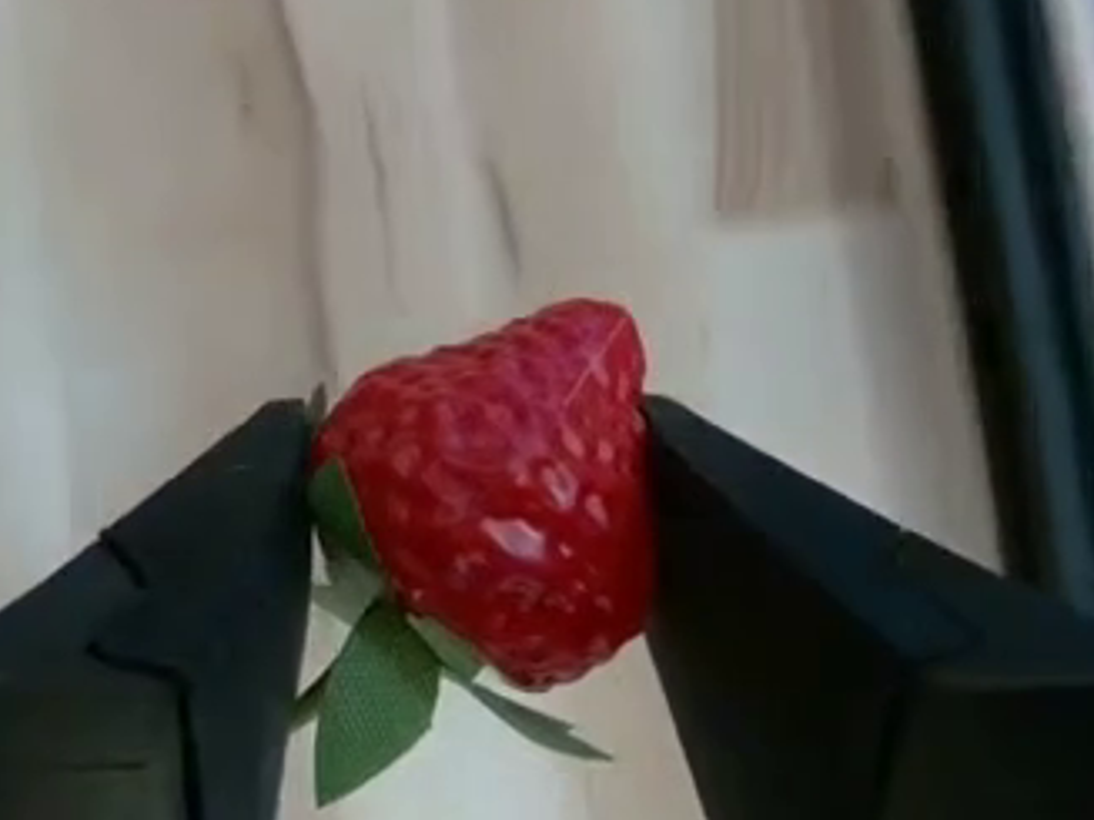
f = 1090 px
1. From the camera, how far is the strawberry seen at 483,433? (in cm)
Estimated at 9.2 cm.
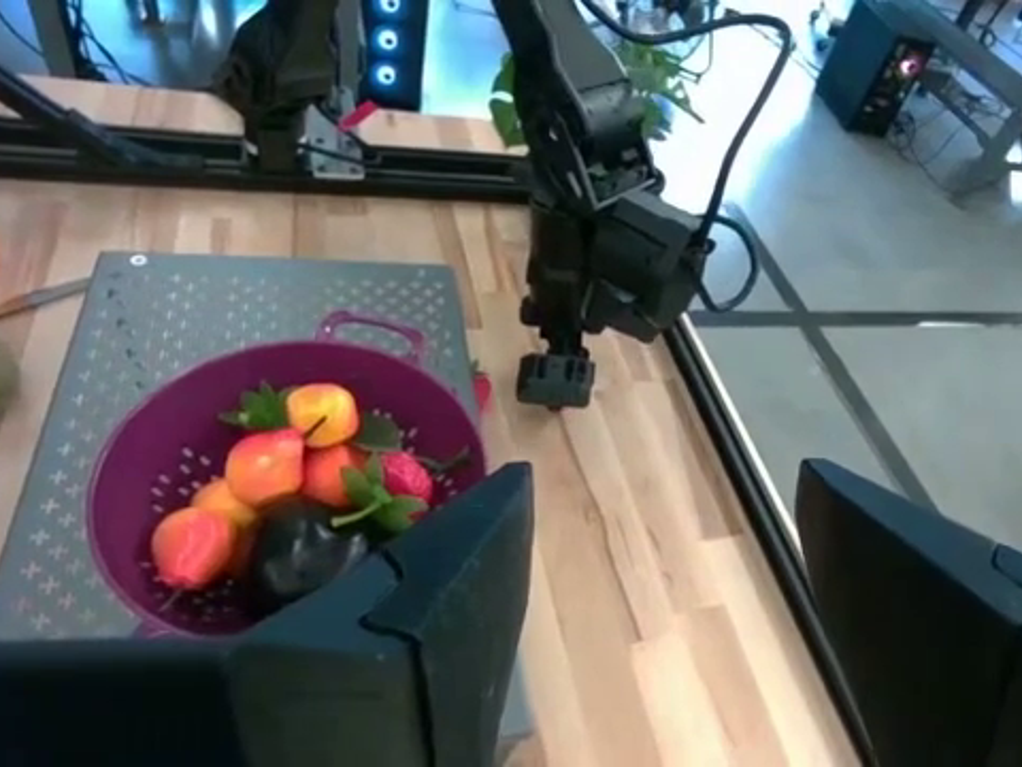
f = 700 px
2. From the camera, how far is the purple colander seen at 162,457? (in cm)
Estimated at 29.8 cm.
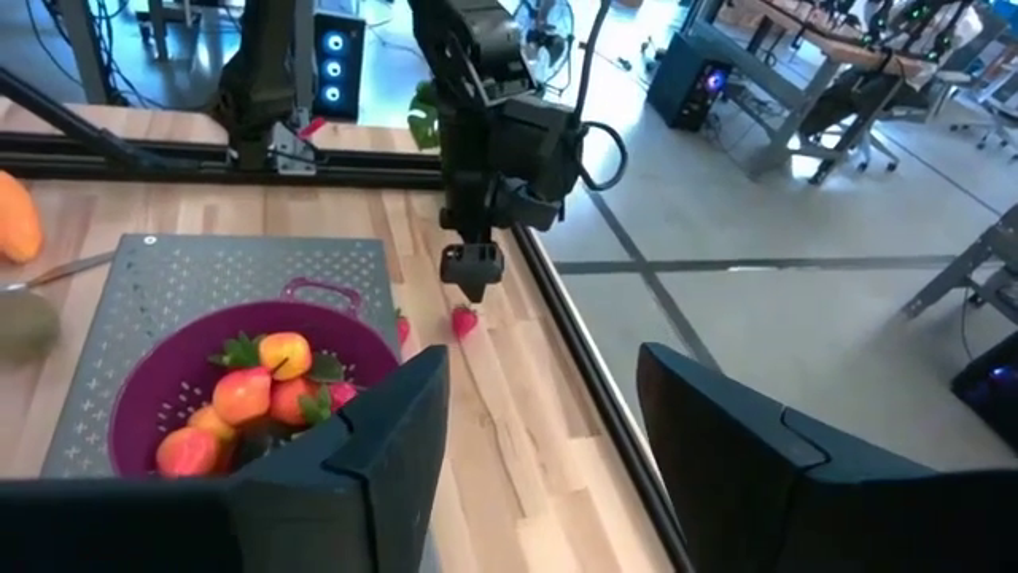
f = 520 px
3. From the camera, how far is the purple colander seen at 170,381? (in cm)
Estimated at 30.3 cm.
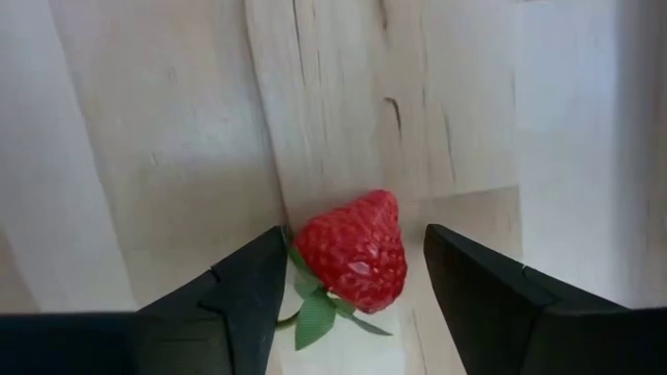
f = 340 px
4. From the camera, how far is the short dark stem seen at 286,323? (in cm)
Estimated at 11.5 cm.
